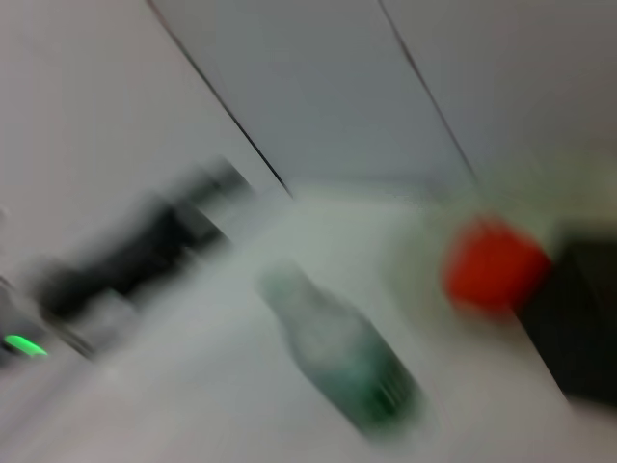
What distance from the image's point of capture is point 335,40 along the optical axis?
2.082ft

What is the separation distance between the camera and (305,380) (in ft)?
1.79

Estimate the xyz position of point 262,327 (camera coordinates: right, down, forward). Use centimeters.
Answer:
(-5.8, 10.6, 65.0)

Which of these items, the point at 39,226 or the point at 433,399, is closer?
the point at 433,399

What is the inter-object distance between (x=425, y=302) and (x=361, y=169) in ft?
1.05

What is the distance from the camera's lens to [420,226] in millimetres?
613

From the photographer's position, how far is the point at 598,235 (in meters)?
0.34

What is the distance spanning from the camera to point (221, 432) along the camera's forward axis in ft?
1.83

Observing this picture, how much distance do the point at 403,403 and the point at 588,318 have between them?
0.539 ft

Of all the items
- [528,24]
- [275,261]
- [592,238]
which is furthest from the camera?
[275,261]

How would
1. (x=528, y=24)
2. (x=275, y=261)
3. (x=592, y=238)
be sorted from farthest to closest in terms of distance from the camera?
(x=275, y=261)
(x=528, y=24)
(x=592, y=238)

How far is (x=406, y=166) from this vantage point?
28.84 inches

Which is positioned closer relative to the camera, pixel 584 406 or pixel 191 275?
pixel 584 406

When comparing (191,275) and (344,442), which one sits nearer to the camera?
(344,442)

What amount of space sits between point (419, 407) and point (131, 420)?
1.207 ft

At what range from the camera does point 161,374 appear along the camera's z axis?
696 mm

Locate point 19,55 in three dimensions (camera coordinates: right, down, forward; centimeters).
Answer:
(-38.4, -23.1, 76.6)

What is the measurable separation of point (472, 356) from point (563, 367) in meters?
0.10

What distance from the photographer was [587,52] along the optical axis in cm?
46.1

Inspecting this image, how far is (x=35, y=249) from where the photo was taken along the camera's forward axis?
814 millimetres

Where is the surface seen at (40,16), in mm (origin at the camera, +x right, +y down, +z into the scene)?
(-360, -284, 774)

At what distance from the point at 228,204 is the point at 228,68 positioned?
23.0 cm

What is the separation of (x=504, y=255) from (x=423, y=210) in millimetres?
265
